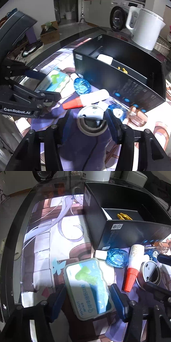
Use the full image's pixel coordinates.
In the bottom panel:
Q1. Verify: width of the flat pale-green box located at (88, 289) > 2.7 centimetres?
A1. yep

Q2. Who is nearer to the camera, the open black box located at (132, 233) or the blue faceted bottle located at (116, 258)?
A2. open black box

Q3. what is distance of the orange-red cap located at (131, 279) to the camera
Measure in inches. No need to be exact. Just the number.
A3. 5

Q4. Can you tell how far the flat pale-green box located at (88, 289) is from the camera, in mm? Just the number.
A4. 110

